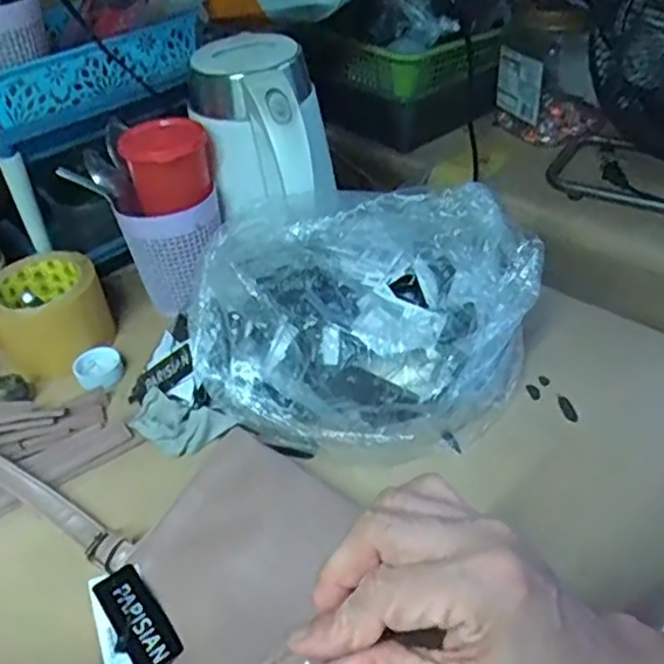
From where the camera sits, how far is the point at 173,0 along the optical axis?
2.160ft

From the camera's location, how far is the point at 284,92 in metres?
0.59

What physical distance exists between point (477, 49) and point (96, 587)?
83.1 centimetres

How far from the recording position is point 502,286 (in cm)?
56.8

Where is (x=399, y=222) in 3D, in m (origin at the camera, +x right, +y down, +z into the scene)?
(0.057, -0.092, 0.591)

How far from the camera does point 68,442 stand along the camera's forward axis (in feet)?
1.84

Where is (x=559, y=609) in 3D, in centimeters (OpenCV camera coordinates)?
(8.2, 10.0, 25.1)

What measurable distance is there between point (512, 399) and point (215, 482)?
0.798 feet

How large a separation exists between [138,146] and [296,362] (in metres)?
0.24

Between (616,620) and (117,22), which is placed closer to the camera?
(616,620)

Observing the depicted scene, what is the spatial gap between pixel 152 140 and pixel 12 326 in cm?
21.2

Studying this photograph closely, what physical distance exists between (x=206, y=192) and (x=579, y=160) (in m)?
0.58

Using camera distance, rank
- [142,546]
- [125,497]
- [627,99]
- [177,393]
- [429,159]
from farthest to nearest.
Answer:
[429,159] → [627,99] → [177,393] → [125,497] → [142,546]

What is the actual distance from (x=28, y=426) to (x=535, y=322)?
44.8 cm

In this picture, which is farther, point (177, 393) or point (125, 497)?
point (177, 393)

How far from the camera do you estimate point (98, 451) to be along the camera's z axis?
0.55 metres

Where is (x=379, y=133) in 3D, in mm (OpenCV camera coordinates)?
(67, -280, 990)

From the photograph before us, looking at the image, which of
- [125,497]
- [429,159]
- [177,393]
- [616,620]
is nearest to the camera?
[616,620]

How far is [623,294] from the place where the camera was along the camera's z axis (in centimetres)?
83.6

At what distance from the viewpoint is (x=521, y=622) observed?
23.7 cm

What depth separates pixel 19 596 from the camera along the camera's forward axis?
48.0cm

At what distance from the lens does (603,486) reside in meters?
0.53

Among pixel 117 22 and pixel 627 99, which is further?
pixel 627 99
